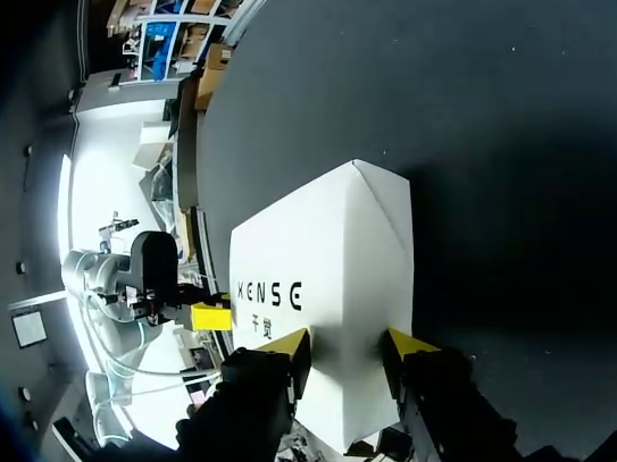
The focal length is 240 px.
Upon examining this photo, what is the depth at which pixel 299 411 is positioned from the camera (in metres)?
0.114

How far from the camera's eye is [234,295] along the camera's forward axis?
20.9 cm

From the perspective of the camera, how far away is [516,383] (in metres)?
0.083

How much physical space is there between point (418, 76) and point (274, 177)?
0.706 ft

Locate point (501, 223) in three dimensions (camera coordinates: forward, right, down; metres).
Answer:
(0.097, 0.102, -0.005)

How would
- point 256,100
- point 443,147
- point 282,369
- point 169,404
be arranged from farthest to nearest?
point 169,404 → point 256,100 → point 443,147 → point 282,369

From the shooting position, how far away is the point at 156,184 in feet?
8.164

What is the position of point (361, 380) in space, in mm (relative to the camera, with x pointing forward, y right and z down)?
(91, 22, 68)

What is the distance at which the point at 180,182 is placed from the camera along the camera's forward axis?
1.697 m

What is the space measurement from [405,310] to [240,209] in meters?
0.375

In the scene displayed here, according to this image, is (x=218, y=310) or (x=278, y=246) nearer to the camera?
(x=278, y=246)

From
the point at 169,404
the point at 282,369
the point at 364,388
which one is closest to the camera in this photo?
the point at 282,369

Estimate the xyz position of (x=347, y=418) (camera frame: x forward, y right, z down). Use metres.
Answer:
(0.085, 0.015, 0.087)

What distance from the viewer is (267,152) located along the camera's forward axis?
313 mm

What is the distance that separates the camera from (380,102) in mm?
154

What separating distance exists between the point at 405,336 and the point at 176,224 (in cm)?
296.1

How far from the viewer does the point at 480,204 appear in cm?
10.7

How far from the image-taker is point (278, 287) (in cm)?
13.6

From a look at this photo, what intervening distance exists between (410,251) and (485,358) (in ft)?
0.304

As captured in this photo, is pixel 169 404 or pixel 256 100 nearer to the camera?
pixel 256 100

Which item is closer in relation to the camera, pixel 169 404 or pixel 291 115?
pixel 291 115

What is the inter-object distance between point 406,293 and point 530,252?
0.073 m

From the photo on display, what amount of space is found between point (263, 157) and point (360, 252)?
27.1cm
